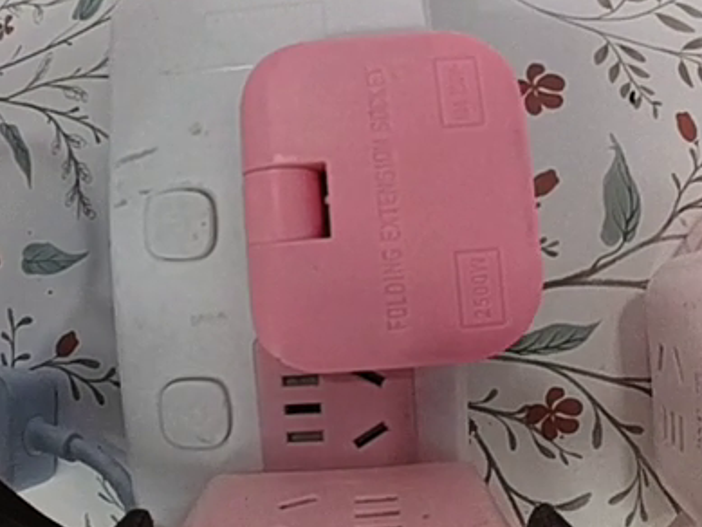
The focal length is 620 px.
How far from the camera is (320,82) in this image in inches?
4.39

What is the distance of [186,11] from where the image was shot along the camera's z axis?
0.129 m

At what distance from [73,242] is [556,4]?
0.185 meters

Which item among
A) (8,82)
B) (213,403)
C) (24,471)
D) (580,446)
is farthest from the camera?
(8,82)

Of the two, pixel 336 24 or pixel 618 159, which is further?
pixel 618 159

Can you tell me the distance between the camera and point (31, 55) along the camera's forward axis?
0.221 meters

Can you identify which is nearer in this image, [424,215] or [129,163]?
[424,215]

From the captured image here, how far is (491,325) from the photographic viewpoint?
0.108m

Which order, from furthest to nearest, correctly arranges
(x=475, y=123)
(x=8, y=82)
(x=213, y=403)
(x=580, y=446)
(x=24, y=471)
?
(x=8, y=82) > (x=24, y=471) > (x=580, y=446) > (x=213, y=403) > (x=475, y=123)

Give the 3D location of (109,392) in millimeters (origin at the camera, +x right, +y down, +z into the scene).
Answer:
(-83, 45, 198)

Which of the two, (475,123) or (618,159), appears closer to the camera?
(475,123)

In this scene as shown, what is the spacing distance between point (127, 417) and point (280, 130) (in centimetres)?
7.3

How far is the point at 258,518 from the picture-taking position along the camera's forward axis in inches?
3.96

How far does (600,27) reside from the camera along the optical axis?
173mm

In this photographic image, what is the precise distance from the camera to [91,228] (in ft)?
0.674

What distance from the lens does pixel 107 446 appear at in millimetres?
196

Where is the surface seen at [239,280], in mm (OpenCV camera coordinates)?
(-24, 4, 129)

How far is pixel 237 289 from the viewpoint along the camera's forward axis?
12.9cm

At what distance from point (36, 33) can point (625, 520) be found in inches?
11.01

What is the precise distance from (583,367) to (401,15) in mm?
108

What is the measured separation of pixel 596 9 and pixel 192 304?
0.150 meters

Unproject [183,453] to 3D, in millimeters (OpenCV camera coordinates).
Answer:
(-37, 42, 129)

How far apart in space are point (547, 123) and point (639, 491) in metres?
0.112
